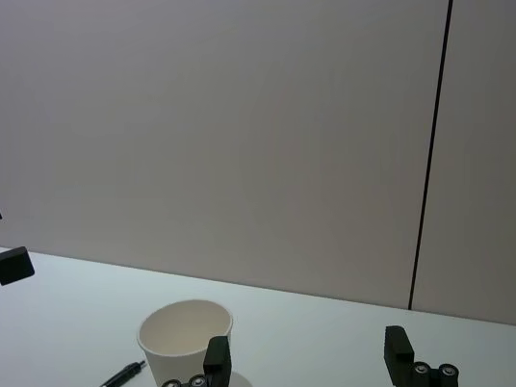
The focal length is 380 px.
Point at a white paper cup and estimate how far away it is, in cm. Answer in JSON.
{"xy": [175, 336], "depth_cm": 39.9}
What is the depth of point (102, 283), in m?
0.644
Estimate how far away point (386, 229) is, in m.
0.528
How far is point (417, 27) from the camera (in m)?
0.420
